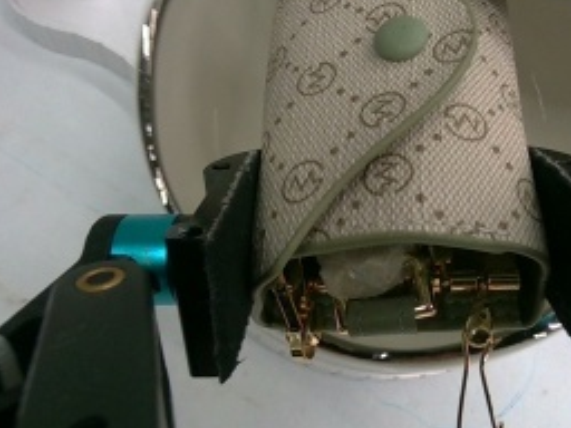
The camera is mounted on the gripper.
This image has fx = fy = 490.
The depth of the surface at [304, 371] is 175 mm.
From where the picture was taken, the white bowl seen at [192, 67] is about 127 mm away.
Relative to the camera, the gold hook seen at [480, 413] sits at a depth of 173 mm.
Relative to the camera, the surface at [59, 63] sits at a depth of 208 mm.
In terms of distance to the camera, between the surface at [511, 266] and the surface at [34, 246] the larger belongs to the surface at [34, 246].
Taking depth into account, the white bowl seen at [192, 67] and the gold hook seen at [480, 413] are 155 mm apart.
